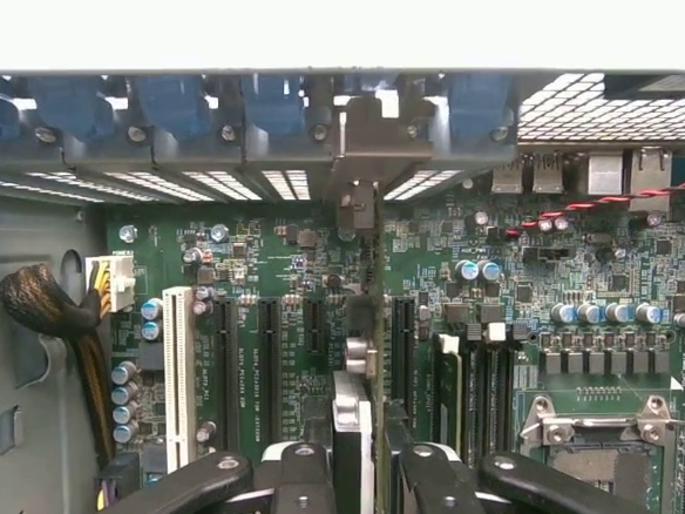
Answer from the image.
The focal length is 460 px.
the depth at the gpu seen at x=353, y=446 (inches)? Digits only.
5.3
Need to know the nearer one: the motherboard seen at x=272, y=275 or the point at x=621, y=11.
point at x=621, y=11
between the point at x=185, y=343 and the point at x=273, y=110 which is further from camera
point at x=185, y=343
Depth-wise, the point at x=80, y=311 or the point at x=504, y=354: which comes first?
point at x=80, y=311
